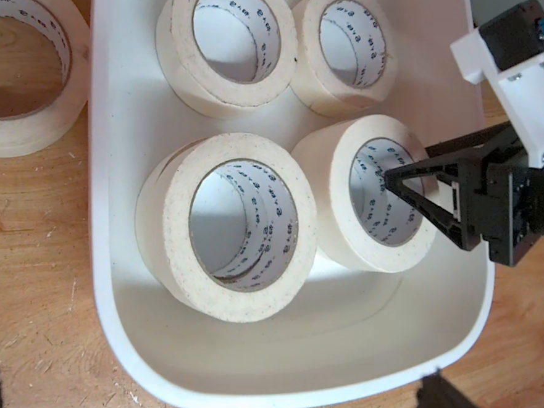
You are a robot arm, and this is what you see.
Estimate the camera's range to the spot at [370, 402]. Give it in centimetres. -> Around 42.0 centimetres
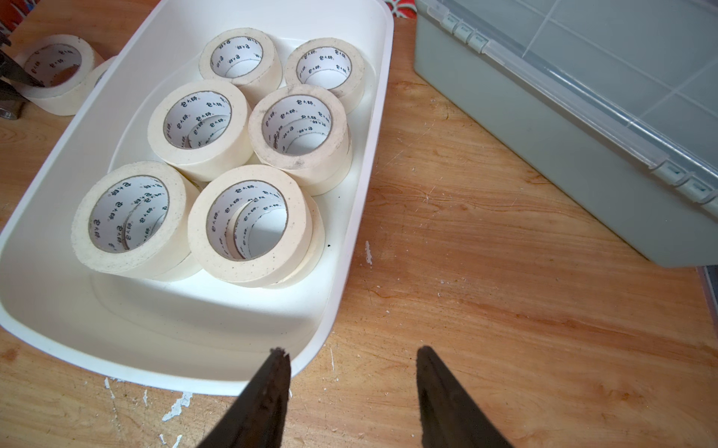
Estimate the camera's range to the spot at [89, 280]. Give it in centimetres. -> Around 28.0 centimetres
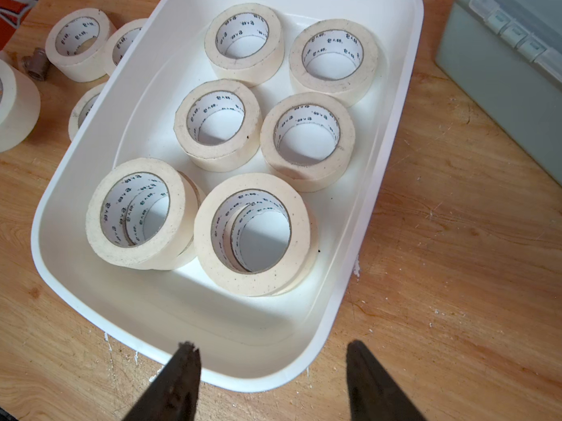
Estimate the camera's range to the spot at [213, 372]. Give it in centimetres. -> Around 22.1 centimetres
